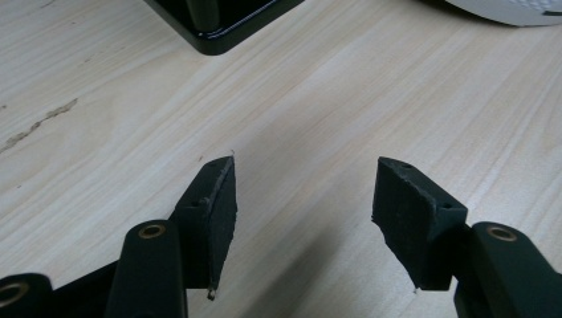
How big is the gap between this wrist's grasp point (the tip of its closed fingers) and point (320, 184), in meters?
0.032

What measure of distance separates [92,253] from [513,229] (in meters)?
0.155

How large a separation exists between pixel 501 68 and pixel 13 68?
28.9 cm

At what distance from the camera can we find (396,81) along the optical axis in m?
0.169

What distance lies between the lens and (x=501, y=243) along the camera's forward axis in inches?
2.44

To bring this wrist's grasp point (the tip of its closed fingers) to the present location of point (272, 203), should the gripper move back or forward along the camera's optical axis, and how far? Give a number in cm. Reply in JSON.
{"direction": "forward", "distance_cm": 2.6}

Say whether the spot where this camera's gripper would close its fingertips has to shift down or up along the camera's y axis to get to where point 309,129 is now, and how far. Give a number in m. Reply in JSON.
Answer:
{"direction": "up", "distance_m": 0.024}

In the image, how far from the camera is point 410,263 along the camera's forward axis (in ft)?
0.259

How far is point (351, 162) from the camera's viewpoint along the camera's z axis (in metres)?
0.149

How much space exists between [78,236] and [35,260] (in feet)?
0.064

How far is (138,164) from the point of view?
14.5cm

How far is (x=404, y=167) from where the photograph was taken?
0.088 meters

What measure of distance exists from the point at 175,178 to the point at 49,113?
3.23 inches

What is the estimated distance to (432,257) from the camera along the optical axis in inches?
2.85

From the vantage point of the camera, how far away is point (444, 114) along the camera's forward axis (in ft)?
0.528

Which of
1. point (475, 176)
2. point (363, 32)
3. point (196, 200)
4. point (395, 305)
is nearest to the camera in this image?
point (196, 200)

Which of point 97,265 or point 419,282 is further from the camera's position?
point 97,265

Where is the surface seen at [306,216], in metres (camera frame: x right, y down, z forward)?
(0.012, 0.027, 0.137)

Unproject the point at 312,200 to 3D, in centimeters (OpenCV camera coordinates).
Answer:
(1.5, 2.0, 14.0)

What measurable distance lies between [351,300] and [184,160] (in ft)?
0.336

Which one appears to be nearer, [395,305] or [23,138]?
[395,305]

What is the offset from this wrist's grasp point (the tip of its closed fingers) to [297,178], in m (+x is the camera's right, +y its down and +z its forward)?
(-0.001, 0.002, 0.031)

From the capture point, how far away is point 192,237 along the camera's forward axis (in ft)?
0.230

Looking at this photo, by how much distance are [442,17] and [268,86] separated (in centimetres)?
12.8

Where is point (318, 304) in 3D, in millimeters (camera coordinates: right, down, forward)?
(16, 62, 123)

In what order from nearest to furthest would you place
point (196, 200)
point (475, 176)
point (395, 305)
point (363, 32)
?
1. point (196, 200)
2. point (395, 305)
3. point (475, 176)
4. point (363, 32)

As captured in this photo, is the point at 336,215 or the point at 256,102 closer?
the point at 336,215
